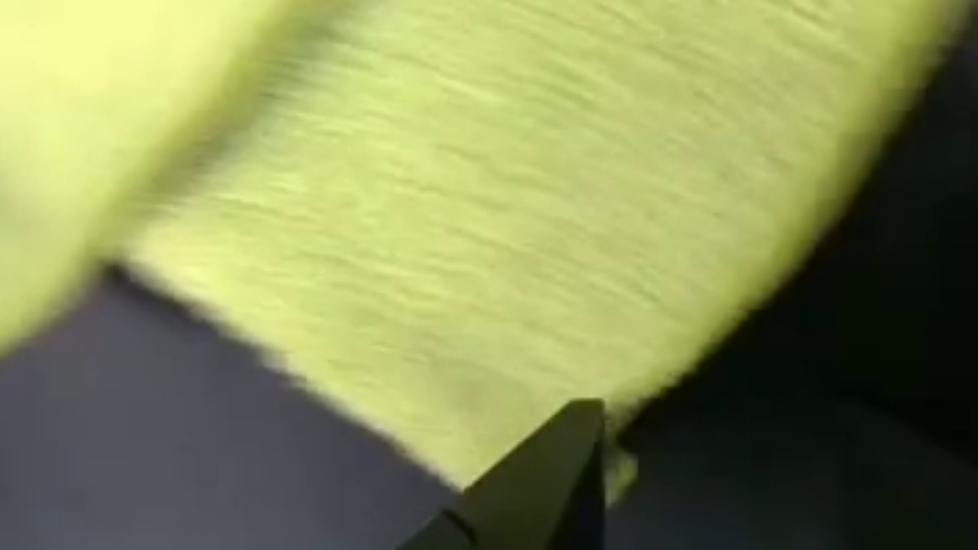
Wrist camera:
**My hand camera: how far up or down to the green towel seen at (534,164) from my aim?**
Offset is 1.1 in up.

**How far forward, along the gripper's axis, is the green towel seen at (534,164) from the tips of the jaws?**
0.7 in along the approach axis.

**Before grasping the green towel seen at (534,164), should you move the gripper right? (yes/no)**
no

